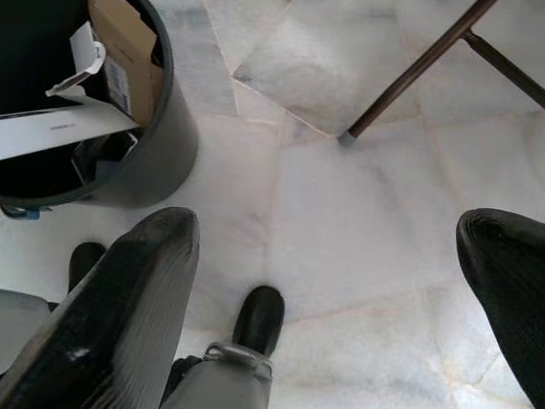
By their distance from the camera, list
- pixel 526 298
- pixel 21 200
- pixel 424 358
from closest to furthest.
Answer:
pixel 526 298 < pixel 21 200 < pixel 424 358

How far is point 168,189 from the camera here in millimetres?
635

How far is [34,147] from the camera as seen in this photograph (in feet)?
1.470

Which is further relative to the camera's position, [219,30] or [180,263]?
[219,30]

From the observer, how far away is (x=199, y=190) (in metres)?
0.684

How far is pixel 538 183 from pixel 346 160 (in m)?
0.334

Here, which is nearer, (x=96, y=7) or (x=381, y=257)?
(x=96, y=7)

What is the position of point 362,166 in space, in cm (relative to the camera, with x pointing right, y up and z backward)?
(15.3, 6.7, -68.5)

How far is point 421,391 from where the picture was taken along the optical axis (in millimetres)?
647

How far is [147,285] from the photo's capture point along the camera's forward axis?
6.5cm

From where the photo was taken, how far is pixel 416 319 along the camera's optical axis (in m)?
0.657

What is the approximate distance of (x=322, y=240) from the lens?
2.207 feet

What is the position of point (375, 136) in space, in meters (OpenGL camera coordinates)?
(0.178, 0.118, -0.688)

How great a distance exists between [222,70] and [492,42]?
1.575 ft

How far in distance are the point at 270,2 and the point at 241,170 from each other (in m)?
0.313

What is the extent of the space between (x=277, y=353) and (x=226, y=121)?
40.3 centimetres

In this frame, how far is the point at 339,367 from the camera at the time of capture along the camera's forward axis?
2.138 ft
